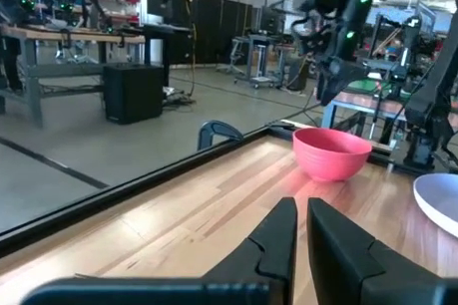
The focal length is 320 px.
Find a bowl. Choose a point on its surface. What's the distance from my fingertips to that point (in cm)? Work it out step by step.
Where the fingertips would meet: pixel (307, 214), depth ≈ 11.0 cm
Bowl: pixel (338, 158), depth ≈ 56.5 cm
Forward = object depth - fingertip depth = 56.5 - 11.0 = 45.5 cm
Right of the fingertips ≈ 9.6 cm
Down from the fingertips ≈ -1.8 cm
Distance = √(forward² + right² + down²) = √(45.5² + 9.6² + (-1.8)²) = 46.5 cm
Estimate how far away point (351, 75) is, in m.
0.57
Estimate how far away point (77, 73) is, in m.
2.94
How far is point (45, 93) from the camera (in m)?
2.82
